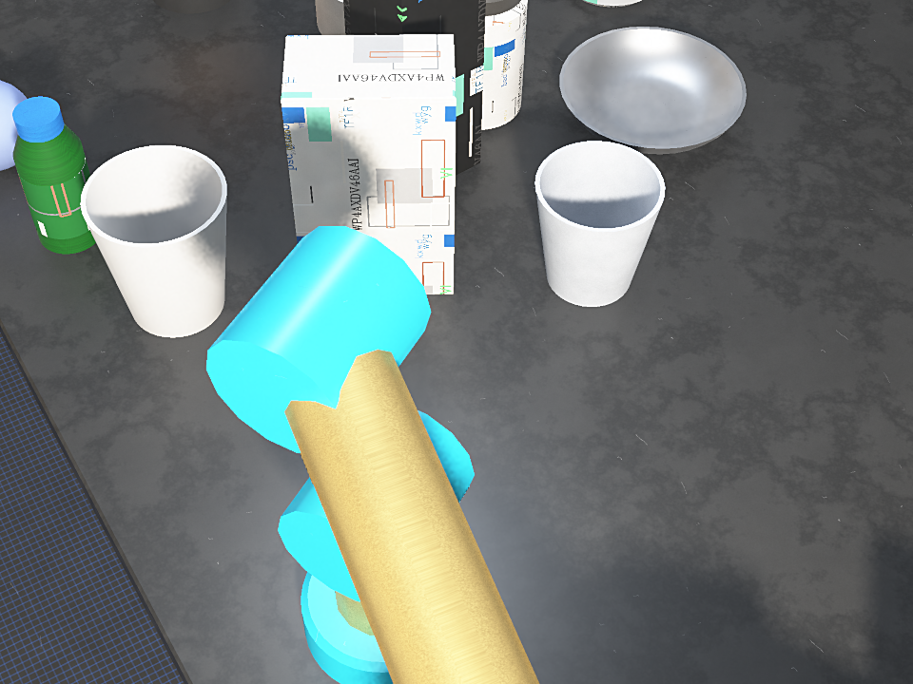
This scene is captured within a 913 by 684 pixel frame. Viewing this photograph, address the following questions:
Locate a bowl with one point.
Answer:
(652, 89)

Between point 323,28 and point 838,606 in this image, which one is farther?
point 323,28

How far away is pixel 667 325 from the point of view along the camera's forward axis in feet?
3.029

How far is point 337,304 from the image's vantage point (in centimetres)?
57.4

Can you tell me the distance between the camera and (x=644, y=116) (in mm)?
1050

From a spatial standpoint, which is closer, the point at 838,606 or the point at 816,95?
the point at 838,606

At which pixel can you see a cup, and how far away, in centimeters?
(595, 200), 94.0 centimeters

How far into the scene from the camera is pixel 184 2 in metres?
1.121

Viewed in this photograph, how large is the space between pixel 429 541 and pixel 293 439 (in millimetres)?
93

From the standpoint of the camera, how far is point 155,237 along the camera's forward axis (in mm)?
925

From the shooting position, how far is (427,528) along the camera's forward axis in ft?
1.773

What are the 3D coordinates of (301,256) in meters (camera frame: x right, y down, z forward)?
(-0.067, -0.037, 0.596)

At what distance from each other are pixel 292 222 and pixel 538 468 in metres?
0.268

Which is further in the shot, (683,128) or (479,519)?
(683,128)

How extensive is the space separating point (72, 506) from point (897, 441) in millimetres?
1093

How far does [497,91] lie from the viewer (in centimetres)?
101.1

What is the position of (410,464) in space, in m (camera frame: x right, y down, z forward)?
(-0.019, 0.049, 0.554)

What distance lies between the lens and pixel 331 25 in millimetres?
1091

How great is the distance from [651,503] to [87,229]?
429 millimetres
